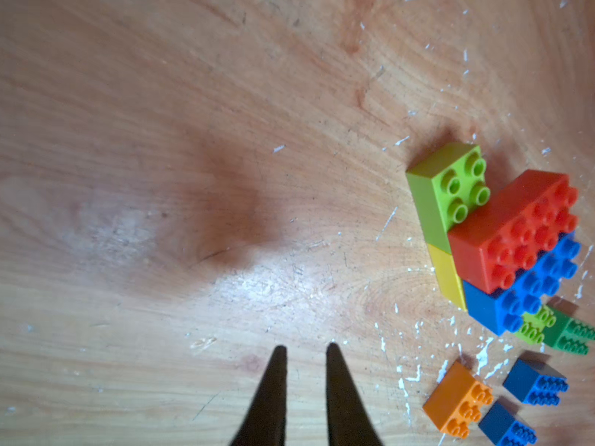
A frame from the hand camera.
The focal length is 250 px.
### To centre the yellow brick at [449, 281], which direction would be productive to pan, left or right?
right

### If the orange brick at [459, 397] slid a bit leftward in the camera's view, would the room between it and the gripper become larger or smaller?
smaller

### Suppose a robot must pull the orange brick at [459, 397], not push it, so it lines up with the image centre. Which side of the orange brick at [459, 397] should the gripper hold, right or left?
left

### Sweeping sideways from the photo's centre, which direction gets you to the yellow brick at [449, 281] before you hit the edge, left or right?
right

